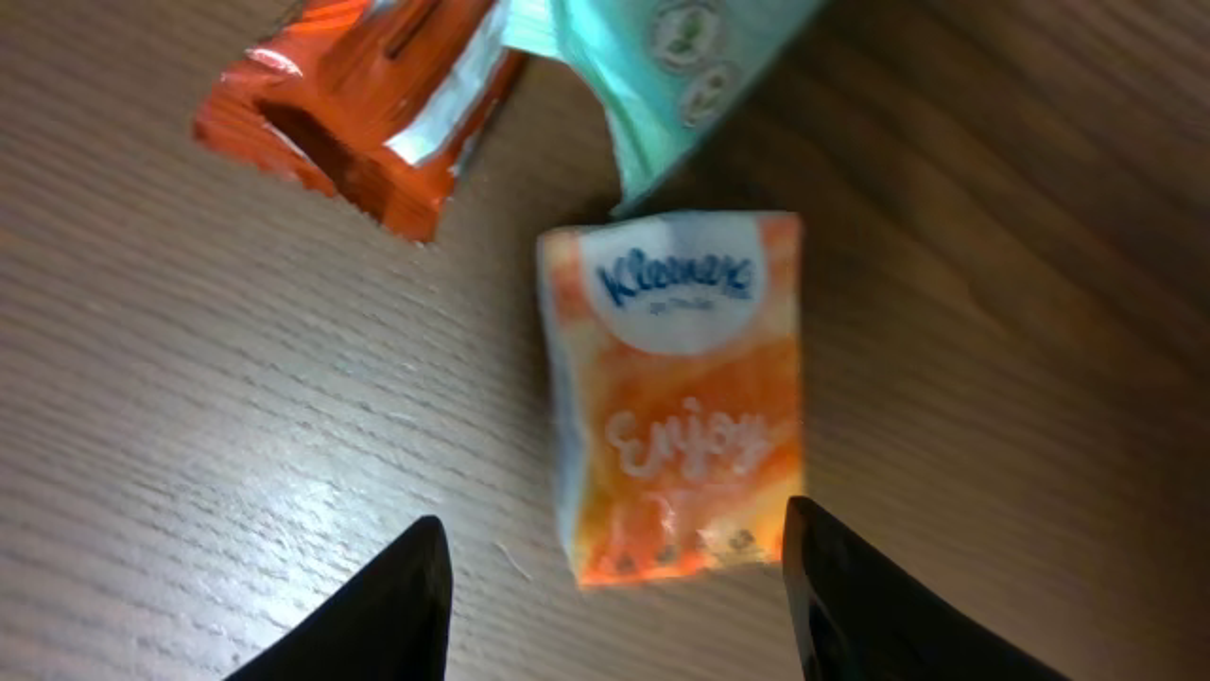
Operator: Measuring horizontal pixel position from the image's left edge, is the orange-and-white Kleenex tissue pack farther from that edge than the orange-red snack wrapper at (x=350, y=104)?
Robot: Yes.
Operator: If the photo is revealed on screen with an upward wipe, which of the orange-red snack wrapper or the orange-and-white Kleenex tissue pack shows up first?
Robot: The orange-and-white Kleenex tissue pack.
Operator: If the orange-red snack wrapper should be pushed away from the orange-and-white Kleenex tissue pack, do the fingers go on its left or right side in the camera image?
Robot: Right.
Operator: If you cropped rows off the bottom of the photo one at a time, which of the orange-red snack wrapper or the orange-and-white Kleenex tissue pack would disappear first?
Robot: The orange-and-white Kleenex tissue pack.
